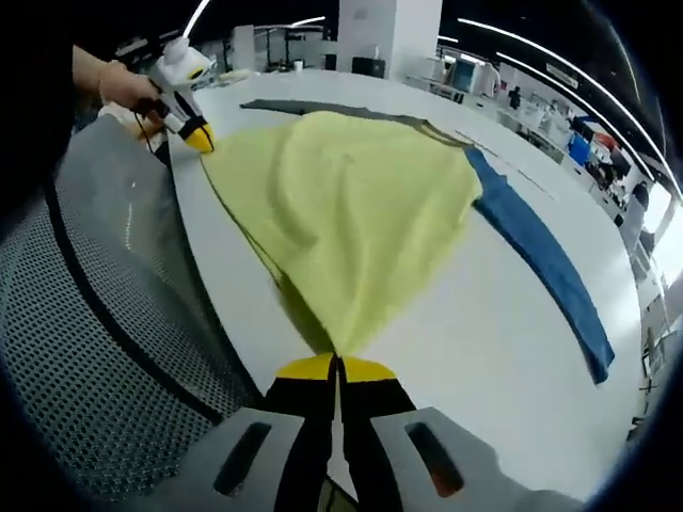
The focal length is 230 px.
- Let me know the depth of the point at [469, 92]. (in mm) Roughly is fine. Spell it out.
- One thousand five hundred seven millimetres
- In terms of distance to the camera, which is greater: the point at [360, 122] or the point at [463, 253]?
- The point at [360, 122]
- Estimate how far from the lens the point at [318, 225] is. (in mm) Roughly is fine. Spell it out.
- One hundred eighty-six millimetres
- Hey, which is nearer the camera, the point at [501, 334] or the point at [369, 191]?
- The point at [501, 334]
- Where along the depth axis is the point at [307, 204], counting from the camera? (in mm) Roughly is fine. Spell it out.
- Two hundred four millimetres
